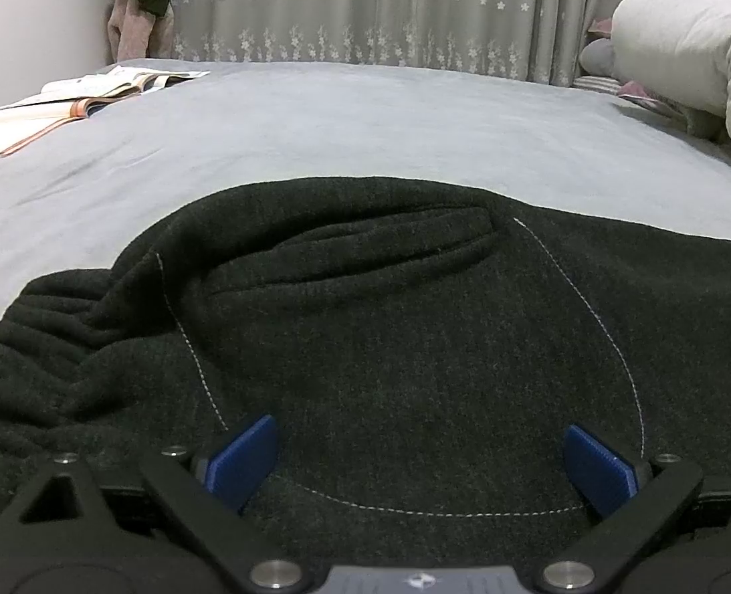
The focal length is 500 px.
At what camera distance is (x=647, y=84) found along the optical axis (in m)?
0.838

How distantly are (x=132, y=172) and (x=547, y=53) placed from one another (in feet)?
6.736

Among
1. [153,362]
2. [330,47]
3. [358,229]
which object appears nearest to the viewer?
[153,362]

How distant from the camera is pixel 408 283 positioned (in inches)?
6.94

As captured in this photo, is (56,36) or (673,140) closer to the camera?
(673,140)

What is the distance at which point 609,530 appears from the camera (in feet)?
0.212

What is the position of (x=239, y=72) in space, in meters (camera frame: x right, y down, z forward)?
(-0.294, -0.505, 1.024)

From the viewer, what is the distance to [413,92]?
0.780 meters

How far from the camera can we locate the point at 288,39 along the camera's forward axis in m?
1.996

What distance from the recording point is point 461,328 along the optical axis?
0.547ft

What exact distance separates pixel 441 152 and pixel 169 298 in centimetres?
35.1

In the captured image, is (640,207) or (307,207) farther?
(640,207)

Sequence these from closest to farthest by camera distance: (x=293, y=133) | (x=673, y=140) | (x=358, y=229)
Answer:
1. (x=358, y=229)
2. (x=293, y=133)
3. (x=673, y=140)

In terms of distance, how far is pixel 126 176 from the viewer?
0.392 meters

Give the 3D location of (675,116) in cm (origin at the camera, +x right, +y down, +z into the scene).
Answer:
(71.7, -43.6, 95.3)

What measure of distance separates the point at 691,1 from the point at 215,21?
1.989 meters

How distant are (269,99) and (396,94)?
0.666 ft

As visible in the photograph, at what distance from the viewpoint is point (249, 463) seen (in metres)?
0.117

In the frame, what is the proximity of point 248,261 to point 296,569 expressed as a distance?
5.30 inches

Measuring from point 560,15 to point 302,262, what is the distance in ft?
7.353

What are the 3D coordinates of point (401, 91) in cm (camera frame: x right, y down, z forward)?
(5.5, -34.5, 78.8)

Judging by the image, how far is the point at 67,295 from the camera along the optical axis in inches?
6.47

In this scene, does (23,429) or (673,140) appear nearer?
(23,429)
